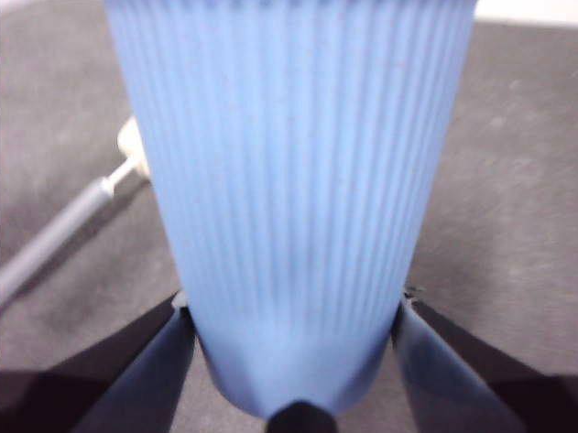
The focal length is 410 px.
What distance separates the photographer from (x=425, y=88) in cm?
6.6

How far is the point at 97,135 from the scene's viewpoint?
428mm

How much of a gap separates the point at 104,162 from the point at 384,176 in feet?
1.234

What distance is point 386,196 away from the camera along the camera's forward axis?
0.075 metres

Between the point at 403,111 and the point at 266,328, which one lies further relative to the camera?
the point at 266,328

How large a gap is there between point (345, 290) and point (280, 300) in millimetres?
14

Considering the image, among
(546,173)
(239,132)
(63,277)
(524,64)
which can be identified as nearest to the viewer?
(239,132)

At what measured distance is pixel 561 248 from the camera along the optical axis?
293mm

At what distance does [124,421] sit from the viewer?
0.083m

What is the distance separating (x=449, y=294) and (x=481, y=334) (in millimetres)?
32

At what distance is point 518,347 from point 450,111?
8.48 inches

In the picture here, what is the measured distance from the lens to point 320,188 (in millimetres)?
69

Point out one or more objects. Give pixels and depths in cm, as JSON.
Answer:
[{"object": "ribbed cup", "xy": [293, 199], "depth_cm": 7.0}]

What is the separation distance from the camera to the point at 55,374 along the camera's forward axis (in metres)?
0.070

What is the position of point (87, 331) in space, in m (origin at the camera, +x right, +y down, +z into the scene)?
(-0.126, 0.072, 0.261)

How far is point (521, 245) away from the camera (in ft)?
0.971

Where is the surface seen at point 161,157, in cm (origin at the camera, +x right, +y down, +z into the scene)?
(-2.3, -1.1, 7.6)

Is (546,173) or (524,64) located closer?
(546,173)
